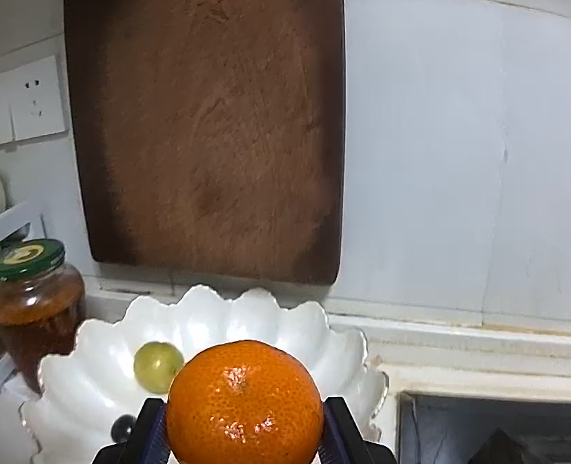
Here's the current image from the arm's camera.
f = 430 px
**Estimate how far from the lens pixel (295, 144) is. Tell me briefly.**
Maybe 34.8 centimeters.

**Depth of pixel (568, 385) from the viewer? Tell me briefly.**
Looks like 36.3 centimeters.

**Pixel (413, 364) closer than pixel (458, 98)? (yes/no)**
No

